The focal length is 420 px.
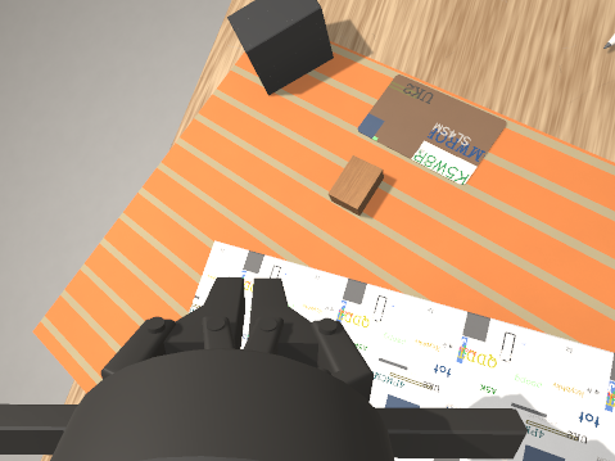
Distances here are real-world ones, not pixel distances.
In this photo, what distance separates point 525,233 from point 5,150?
1.891 metres

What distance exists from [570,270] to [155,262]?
281 millimetres

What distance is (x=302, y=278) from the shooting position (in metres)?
0.263

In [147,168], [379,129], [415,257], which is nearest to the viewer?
[415,257]

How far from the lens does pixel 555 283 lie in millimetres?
257

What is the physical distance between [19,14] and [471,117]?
2.233m

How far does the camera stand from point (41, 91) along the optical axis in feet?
5.319

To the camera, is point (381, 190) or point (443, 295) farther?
point (381, 190)

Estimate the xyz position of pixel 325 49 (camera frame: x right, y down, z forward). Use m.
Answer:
(0.013, -0.139, 0.322)

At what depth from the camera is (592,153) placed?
0.273 meters

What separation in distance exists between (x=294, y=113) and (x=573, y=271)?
21.6 cm

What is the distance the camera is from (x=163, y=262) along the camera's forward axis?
318mm

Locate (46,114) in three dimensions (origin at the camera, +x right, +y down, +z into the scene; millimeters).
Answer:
(-1026, -455, 1579)

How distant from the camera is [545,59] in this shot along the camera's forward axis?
0.974 ft

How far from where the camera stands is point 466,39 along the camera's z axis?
1.031 feet

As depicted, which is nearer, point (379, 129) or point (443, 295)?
point (443, 295)

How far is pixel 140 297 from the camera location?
1.029ft
